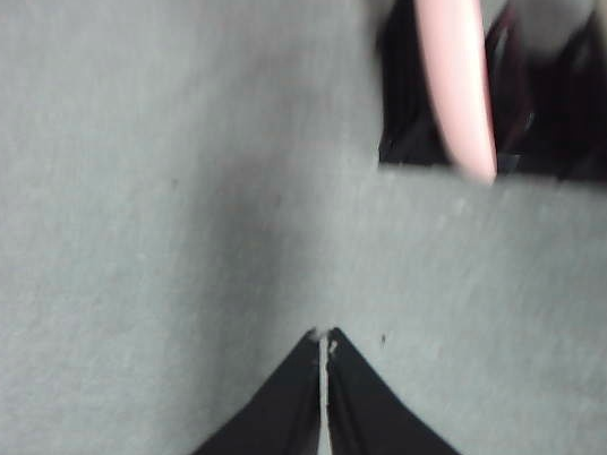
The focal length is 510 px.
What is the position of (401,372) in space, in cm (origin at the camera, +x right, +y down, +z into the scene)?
(6.7, 9.9, 34.9)

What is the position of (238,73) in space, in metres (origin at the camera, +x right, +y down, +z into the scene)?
(-0.049, -0.118, 0.393)

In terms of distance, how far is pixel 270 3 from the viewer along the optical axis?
1.373 ft

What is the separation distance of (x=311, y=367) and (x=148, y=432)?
9.76 inches

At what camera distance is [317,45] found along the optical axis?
415 millimetres

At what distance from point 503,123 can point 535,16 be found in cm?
16.2

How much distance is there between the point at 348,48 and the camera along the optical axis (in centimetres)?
42.0

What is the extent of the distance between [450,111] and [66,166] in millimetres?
248

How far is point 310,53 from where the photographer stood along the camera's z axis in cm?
41.2

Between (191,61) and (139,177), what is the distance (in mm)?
100

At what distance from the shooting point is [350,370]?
0.323 ft

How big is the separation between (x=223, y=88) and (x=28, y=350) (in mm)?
217

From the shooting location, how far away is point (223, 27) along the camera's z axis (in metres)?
0.40

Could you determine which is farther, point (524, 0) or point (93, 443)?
point (524, 0)

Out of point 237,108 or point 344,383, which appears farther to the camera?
point 237,108

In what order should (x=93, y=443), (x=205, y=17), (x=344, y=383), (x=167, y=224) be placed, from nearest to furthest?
(x=344, y=383) → (x=93, y=443) → (x=167, y=224) → (x=205, y=17)

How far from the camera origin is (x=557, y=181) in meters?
0.42

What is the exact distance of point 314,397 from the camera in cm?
10.3

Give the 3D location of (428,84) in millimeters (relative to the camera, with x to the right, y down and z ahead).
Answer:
(72, -83, 294)

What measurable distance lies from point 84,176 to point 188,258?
88mm

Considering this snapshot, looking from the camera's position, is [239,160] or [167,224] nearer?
[167,224]

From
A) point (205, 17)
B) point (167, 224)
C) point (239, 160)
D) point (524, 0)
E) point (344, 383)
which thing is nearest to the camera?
point (344, 383)

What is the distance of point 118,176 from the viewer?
352 millimetres
